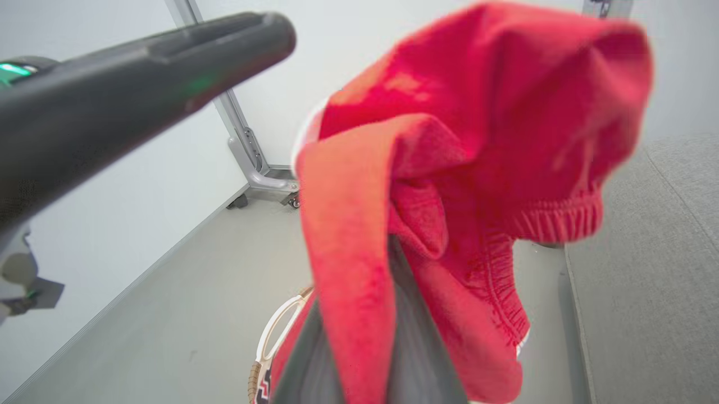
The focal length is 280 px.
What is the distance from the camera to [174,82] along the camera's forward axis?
63 millimetres

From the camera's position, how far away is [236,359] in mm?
564

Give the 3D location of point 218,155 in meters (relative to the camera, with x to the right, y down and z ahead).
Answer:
(-0.436, -0.142, 0.856)

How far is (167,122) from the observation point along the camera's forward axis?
67 millimetres

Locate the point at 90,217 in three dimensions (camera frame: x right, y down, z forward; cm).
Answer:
(-60.1, 3.6, 59.7)

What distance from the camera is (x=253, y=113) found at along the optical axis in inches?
36.86

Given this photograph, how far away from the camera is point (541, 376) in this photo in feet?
1.421

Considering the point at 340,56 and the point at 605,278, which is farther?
the point at 340,56

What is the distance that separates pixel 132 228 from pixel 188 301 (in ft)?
0.756

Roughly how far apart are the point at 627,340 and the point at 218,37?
40.7 cm

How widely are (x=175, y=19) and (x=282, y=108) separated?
345 millimetres

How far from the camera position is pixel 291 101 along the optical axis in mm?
855

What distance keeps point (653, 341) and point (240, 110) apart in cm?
107.3

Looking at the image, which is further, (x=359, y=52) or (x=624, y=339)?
(x=359, y=52)

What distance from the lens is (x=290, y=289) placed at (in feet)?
2.227

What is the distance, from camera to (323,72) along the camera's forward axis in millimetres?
762

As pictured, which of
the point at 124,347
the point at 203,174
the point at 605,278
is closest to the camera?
the point at 605,278

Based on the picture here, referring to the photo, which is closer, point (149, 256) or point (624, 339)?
point (624, 339)

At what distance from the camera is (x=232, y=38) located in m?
0.068

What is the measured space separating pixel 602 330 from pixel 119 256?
37.07 inches

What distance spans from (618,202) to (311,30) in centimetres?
72.9

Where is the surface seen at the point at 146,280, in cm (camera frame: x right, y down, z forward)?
(-63.6, 23.7, 80.9)

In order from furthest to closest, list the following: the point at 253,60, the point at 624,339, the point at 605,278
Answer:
the point at 605,278
the point at 624,339
the point at 253,60
